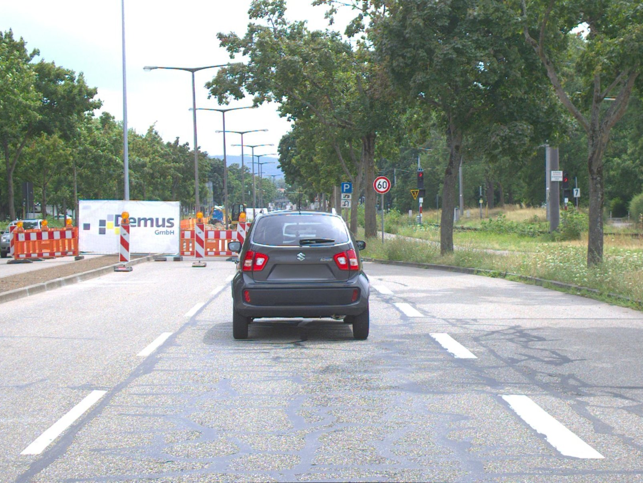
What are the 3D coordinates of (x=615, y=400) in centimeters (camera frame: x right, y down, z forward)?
(245, 132, 1146)

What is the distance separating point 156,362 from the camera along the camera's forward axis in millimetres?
14128

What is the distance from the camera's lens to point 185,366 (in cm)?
1374

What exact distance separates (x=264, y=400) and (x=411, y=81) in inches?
1120

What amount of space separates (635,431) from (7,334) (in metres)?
9.90

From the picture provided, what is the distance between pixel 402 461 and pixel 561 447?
1233 millimetres

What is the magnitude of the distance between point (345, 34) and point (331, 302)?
36664mm

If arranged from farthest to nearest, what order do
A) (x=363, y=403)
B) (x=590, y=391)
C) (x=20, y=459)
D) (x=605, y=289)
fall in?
(x=605, y=289) → (x=590, y=391) → (x=363, y=403) → (x=20, y=459)

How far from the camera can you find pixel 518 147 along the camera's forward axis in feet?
126

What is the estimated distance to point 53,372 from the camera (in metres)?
13.3

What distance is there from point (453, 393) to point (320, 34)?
42.8m

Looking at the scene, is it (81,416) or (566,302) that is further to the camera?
(566,302)

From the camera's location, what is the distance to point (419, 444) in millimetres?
9320

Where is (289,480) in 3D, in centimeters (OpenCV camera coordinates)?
(-19, 138, 801)

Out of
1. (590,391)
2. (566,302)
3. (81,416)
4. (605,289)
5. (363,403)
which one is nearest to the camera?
(81,416)

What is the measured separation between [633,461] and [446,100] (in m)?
35.7

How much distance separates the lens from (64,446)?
9110 mm

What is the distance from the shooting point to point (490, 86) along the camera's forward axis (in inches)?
1689

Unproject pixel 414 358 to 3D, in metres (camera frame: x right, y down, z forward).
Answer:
(1.00, 1.25, 14.78)

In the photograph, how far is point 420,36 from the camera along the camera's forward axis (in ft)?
125

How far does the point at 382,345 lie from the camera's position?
52.6 ft

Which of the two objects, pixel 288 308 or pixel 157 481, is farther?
pixel 288 308

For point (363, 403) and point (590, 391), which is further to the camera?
point (590, 391)
